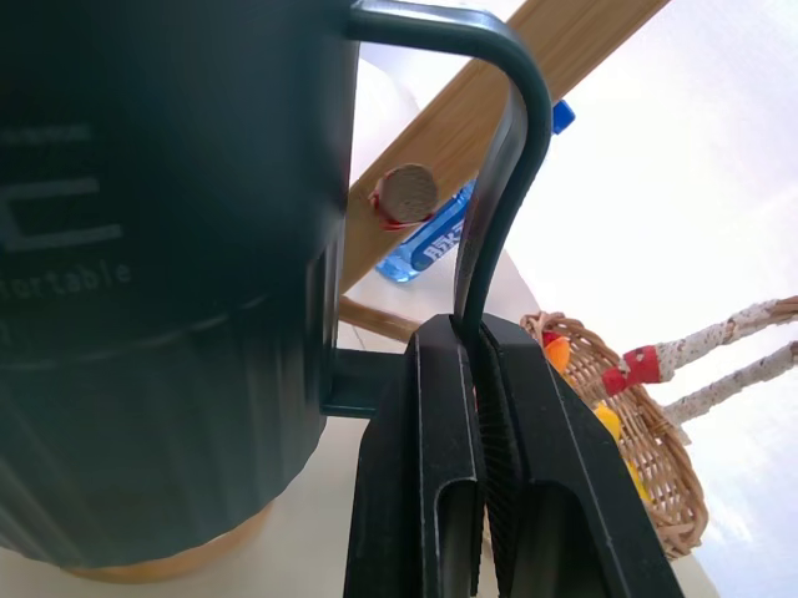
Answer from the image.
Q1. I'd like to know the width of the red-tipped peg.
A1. 0.8 in

